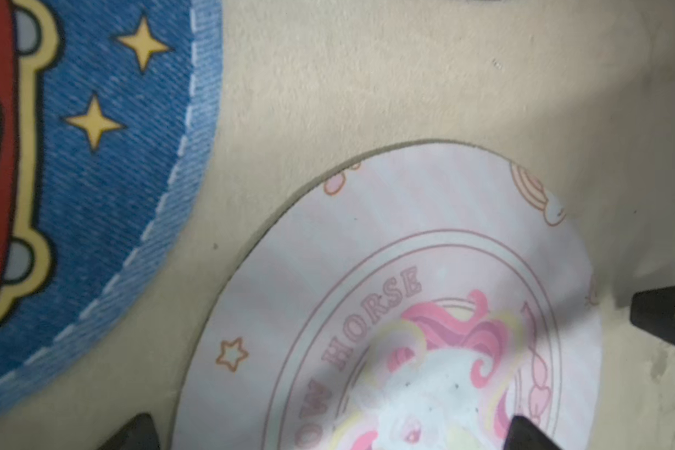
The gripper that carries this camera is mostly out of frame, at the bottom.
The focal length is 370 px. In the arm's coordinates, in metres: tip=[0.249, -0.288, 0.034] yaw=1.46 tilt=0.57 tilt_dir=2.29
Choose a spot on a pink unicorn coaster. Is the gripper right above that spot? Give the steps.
Pink unicorn coaster: pixel (400, 362)
Going straight down, the gripper lands at: (315, 400)
Offset right in the image ≈ 0.029 m
Offset up in the image ≈ 0.006 m
Image right, in the arm's axes = (cos(yaw), sin(yaw)) = (cos(1.46), sin(1.46)) = (0.111, 0.994)
Image up, in the arm's axes = (-sin(yaw), cos(yaw)) = (-0.994, 0.111)
Move = offset right × image right + offset up × image up = 0.029 × (0.111, 0.994) + 0.006 × (-0.994, 0.111) = (-0.003, 0.029) m
Target = tip + move = (0.249, -0.288) + (-0.003, 0.029) = (0.246, -0.259) m
Distance to move = √((-0.003)² + 0.029²) = 0.029 m
Lined up (within 0.02 m)? 0.029 ≥ 0.02, so no
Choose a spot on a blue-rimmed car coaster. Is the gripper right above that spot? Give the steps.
Blue-rimmed car coaster: pixel (0, 134)
Going straight down, the gripper lands at: (315, 400)
Offset right in the image ≈ -0.070 m
Offset up in the image ≈ 0.071 m
Image right, in the arm's axes = (cos(yaw), sin(yaw)) = (cos(1.46), sin(1.46)) = (0.111, 0.994)
Image up, in the arm's axes = (-sin(yaw), cos(yaw)) = (-0.994, 0.111)
Move = offset right × image right + offset up × image up = -0.070 × (0.111, 0.994) + 0.071 × (-0.994, 0.111) = (-0.078, -0.062) m
Target = tip + move = (0.249, -0.288) + (-0.078, -0.062) = (0.171, -0.350) m
Distance to move = √((-0.078)² + (-0.062)²) = 0.100 m
Lined up (within 0.02 m)? 0.100 ≥ 0.02, so no
